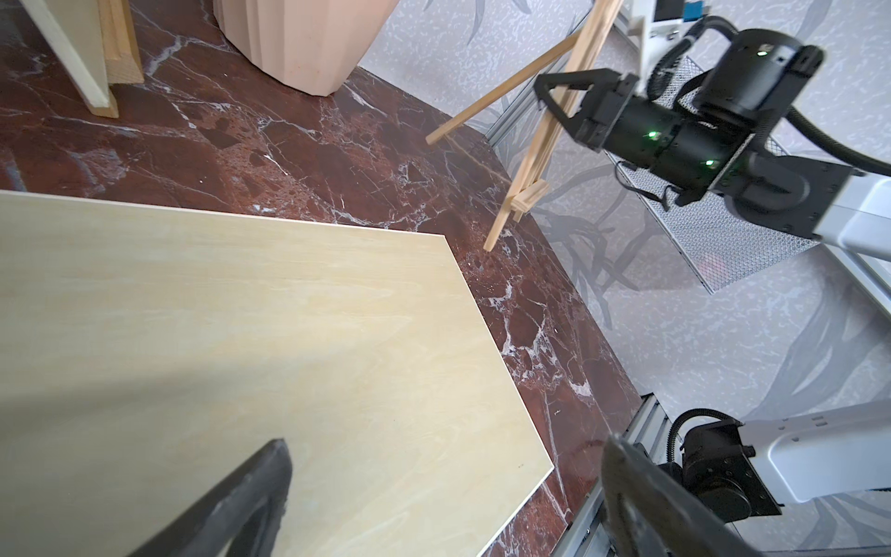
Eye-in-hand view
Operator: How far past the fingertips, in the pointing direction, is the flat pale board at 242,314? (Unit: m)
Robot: 0.123 m.
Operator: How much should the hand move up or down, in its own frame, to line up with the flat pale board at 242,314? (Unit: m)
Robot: Down 0.033 m.
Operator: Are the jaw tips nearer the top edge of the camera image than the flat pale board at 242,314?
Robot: No.
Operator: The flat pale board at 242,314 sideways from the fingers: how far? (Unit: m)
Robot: Left 0.142 m.
